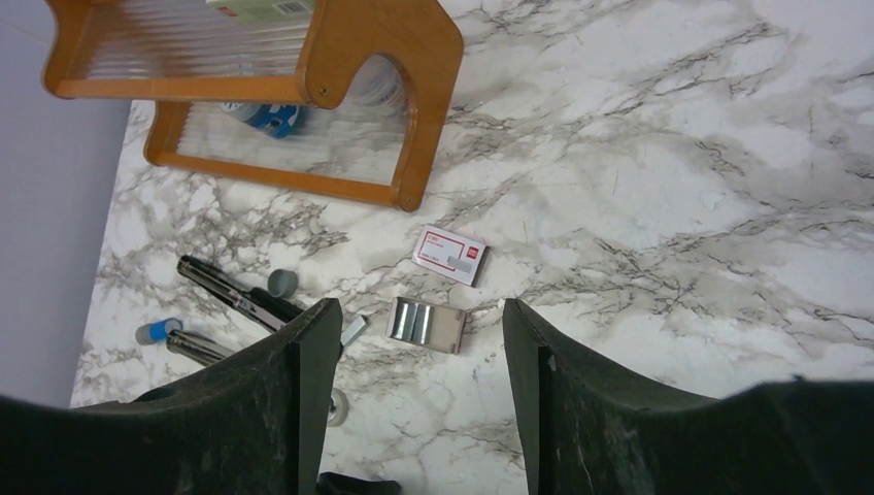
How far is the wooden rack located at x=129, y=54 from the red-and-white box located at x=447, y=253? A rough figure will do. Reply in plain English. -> The actual distance between the wooden rack located at x=129, y=54 and the red-and-white box located at x=447, y=253 is close to 44 centimetres.
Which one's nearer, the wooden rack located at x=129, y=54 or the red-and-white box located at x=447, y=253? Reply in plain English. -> When the wooden rack located at x=129, y=54 and the red-and-white box located at x=447, y=253 are compared by distance to the camera, the closer is the red-and-white box.
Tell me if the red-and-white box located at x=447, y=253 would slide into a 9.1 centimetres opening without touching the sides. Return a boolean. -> True
